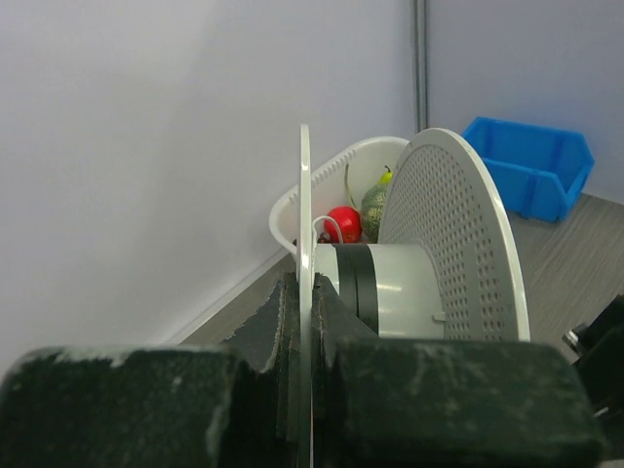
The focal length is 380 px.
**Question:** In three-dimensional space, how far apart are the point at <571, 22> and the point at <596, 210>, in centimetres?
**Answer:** 34.1

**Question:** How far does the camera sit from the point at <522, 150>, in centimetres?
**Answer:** 81.1

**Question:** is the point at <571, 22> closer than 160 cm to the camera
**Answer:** yes

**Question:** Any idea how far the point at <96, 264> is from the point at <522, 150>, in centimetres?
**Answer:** 84.4

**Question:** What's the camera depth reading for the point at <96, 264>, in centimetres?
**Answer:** 58.6

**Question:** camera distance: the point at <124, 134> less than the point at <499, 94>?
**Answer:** yes

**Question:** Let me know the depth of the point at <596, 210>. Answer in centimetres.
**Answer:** 72.8

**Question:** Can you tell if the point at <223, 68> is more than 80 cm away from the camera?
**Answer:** no

